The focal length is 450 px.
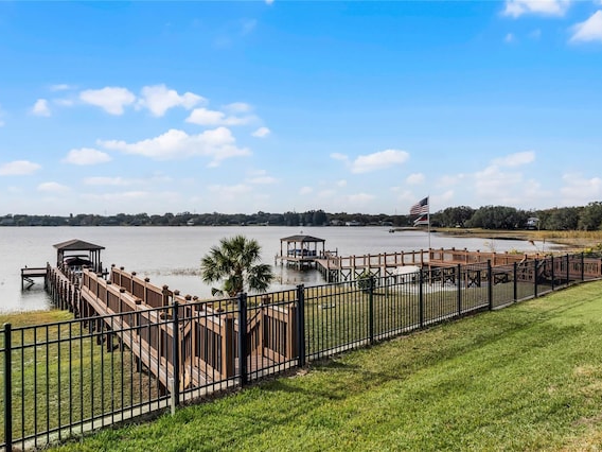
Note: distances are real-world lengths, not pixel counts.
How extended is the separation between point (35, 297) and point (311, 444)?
3376cm

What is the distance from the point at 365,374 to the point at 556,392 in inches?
107

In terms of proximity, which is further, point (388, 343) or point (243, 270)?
point (243, 270)

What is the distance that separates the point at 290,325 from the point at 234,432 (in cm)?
271

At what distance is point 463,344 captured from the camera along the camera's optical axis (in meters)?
8.90

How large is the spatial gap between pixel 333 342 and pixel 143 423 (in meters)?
5.58

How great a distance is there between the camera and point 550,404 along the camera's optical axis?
5.53 metres

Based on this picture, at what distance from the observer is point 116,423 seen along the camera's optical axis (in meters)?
5.42

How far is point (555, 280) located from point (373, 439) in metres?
16.9

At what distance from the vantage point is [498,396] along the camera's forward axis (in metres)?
5.88

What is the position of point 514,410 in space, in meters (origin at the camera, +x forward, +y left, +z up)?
(5.44, -2.64, -2.28)

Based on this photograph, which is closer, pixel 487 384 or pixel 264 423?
pixel 264 423

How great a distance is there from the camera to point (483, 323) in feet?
35.7

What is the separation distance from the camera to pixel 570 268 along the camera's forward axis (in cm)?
1970

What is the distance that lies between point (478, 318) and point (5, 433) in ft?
33.2

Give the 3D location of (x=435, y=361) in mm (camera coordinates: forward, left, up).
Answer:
(7802, -2365, -2387)

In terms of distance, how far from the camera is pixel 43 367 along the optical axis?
11.9 meters

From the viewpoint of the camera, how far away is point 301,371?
7.34m

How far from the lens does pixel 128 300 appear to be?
1065 centimetres

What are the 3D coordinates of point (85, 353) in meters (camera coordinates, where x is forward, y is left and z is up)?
(13.50, 6.44, -3.82)

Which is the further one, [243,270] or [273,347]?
[243,270]

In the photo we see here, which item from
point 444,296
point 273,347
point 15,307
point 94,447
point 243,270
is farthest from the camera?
point 15,307

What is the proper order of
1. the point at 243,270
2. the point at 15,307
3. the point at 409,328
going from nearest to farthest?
the point at 409,328, the point at 243,270, the point at 15,307
